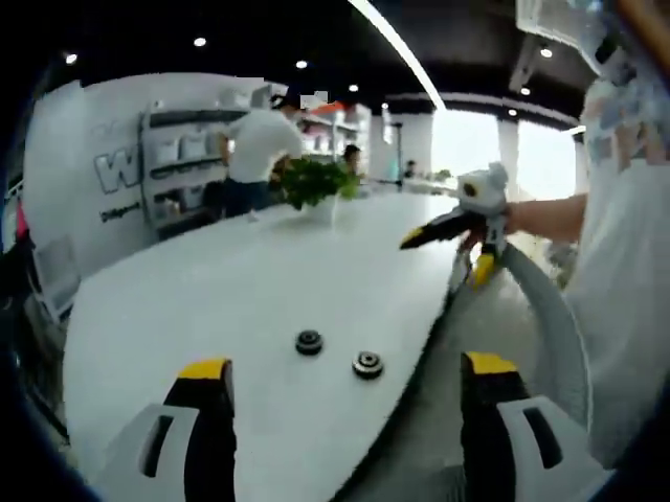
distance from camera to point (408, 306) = 37.3 cm
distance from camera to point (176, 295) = 38.6 cm
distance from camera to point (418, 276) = 45.9 cm
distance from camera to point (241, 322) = 33.5 cm
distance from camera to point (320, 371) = 26.2 cm
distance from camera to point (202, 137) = 148.1 cm
